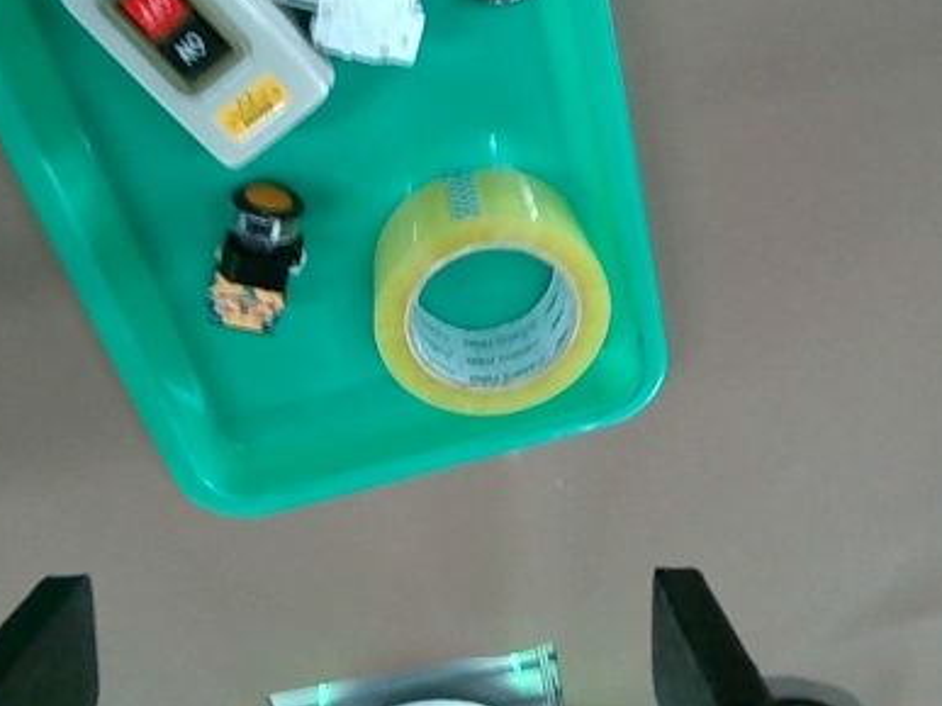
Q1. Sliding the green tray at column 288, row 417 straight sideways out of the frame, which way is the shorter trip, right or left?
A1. left

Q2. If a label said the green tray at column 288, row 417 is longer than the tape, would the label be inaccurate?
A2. no

